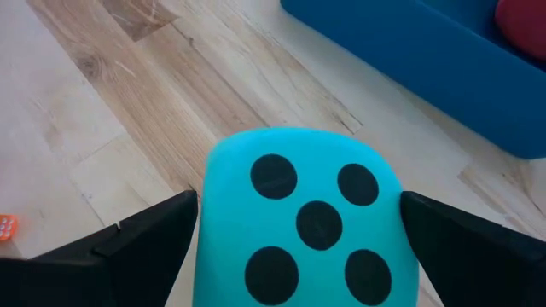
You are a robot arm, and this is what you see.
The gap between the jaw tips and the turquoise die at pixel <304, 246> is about 22 millimeters.
